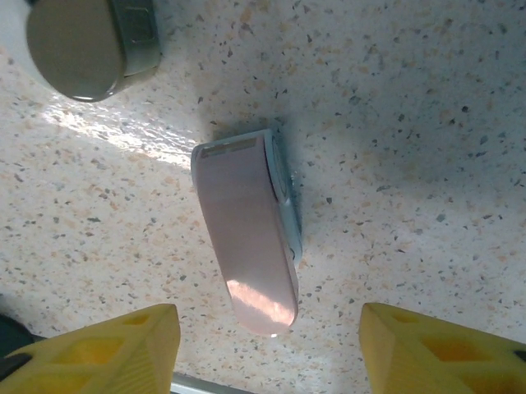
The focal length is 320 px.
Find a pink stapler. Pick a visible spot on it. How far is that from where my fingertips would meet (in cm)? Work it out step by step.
Where the fingertips would meet: pixel (269, 319), depth: about 9.3 cm
Pink stapler: pixel (251, 247), depth: about 10.1 cm
Ahead = object depth - fingertip depth = 10.1 - 9.3 = 0.8 cm
Right of the fingertips: about -0.6 cm
Down from the fingertips: about -2.0 cm
Straight-line distance = sqrt(ahead^2 + right^2 + down^2) = sqrt(0.8^2 + (-0.6)^2 + (-2.0)^2) = 2.2 cm
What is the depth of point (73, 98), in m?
0.088
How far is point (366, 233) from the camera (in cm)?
13.6
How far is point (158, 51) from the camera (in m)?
0.103
